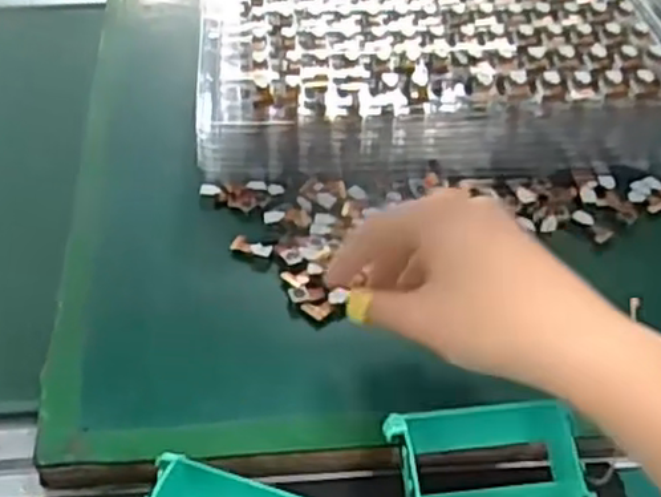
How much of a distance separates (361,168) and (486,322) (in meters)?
0.205

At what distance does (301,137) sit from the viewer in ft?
1.635

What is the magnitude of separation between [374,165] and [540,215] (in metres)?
0.095

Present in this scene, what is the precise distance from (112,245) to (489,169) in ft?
0.716

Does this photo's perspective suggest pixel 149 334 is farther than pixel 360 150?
No

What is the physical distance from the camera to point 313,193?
48.4 cm

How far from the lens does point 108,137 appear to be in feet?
1.708

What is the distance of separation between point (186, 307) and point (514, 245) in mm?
174

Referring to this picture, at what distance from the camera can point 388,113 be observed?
494 millimetres

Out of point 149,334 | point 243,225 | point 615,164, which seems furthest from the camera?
point 615,164

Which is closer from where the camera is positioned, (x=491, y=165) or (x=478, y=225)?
(x=478, y=225)

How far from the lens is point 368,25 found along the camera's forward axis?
1.739 ft

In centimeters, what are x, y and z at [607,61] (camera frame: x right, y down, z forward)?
(15.9, -10.8, 51.2)

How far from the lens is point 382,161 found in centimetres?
50.3

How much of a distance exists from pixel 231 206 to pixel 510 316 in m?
0.210

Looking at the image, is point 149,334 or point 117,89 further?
point 117,89

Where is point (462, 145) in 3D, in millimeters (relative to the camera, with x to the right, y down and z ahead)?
(75, -59, 501)

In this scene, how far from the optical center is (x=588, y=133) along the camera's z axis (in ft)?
1.672

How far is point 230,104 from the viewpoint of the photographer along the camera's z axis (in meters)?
0.484

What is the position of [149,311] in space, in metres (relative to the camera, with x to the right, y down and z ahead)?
(-0.087, 0.030, 0.417)

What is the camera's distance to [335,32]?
52.4 cm

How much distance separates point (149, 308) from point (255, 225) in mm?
81

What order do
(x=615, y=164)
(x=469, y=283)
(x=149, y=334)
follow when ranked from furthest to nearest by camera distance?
1. (x=615, y=164)
2. (x=149, y=334)
3. (x=469, y=283)
